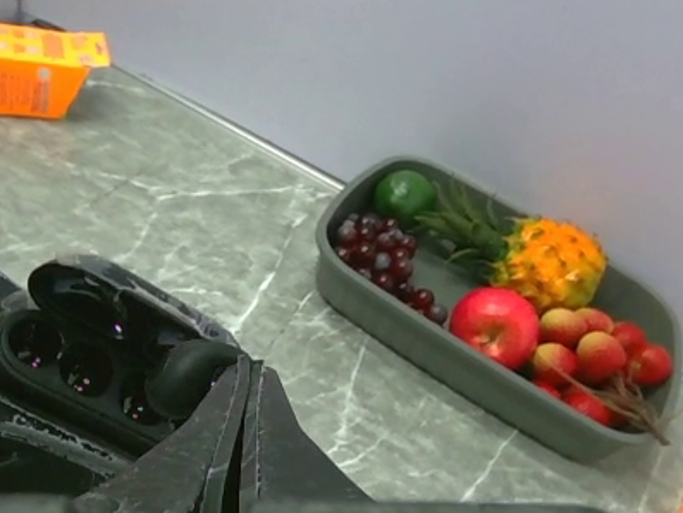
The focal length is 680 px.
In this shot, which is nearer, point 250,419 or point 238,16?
point 250,419

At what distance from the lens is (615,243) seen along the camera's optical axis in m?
0.745

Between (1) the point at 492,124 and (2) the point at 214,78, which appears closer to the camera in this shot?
(1) the point at 492,124

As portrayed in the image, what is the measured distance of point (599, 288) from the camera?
0.753 m

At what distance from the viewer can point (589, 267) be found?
2.215 ft

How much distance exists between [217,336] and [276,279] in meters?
0.466

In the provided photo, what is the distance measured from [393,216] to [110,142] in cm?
31.3

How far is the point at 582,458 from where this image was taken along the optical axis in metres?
0.597

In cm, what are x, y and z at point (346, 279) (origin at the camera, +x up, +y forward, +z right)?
(-2.1, 60.0, 0.3)

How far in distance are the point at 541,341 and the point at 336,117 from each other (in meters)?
0.342

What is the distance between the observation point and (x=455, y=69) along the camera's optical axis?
2.357 feet

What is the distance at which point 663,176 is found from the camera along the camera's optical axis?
693 millimetres

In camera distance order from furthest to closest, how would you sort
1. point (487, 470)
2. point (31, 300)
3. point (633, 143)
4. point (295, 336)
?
point (633, 143)
point (295, 336)
point (487, 470)
point (31, 300)

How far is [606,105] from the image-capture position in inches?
26.83

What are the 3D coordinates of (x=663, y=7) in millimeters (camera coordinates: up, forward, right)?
(213, 624, 276)

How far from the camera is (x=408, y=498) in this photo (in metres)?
0.517

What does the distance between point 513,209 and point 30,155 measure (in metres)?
0.508

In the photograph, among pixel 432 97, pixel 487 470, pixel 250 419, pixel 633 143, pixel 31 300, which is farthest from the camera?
pixel 432 97

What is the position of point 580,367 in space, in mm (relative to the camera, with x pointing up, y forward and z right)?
(-99, 613, 209)

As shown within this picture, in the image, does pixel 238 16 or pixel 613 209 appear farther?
pixel 238 16

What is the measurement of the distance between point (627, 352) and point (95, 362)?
57.9 cm

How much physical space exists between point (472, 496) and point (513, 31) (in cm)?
43.3

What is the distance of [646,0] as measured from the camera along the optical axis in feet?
2.051
